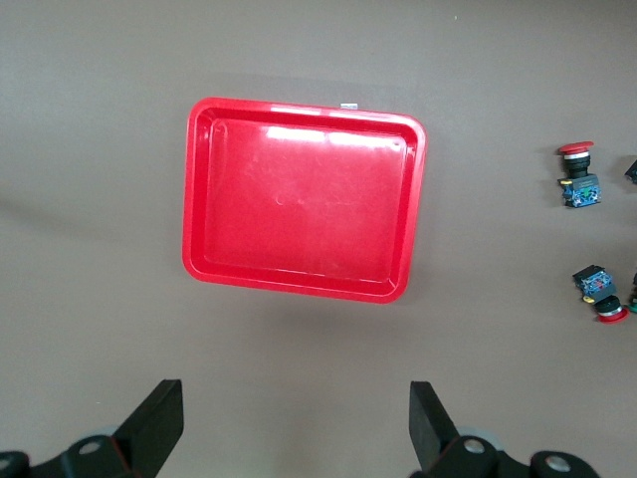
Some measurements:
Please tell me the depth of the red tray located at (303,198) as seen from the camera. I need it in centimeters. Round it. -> roughly 57 centimeters
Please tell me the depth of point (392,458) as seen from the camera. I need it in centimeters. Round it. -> roughly 63 centimeters
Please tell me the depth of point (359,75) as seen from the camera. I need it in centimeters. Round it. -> roughly 54 centimeters
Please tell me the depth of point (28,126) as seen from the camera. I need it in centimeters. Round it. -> roughly 59 centimeters
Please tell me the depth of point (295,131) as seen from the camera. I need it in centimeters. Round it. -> roughly 55 centimeters
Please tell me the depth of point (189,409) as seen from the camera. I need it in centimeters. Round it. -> roughly 65 centimeters
